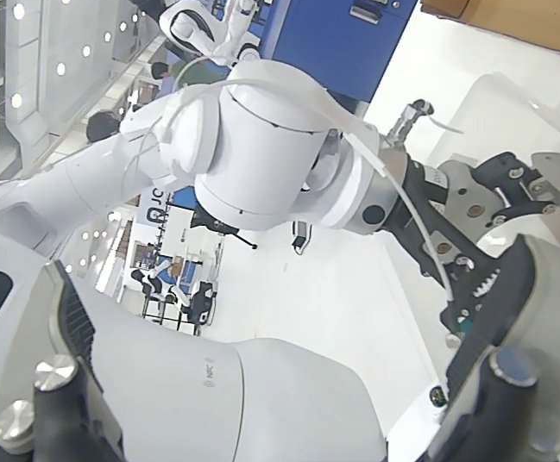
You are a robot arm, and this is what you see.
> is the camera less than 300 cm away from pixel 386,12
(a) No
(b) Yes
(b)
> Estimate depth: pixel 208,415.
(a) 27.6 cm
(b) 17.9 cm
(c) 42.6 cm
(c)
> distance from camera to pixel 354,324?
(a) 130.7 cm
(b) 201.4 cm
(b)
> I'd like the distance from the camera to pixel 75,45.
(a) 811.3 cm
(b) 571.8 cm
(b)
> Seen from the camera, which is farther off, pixel 241,157 or pixel 193,345?
(a) pixel 193,345
(b) pixel 241,157
(a)
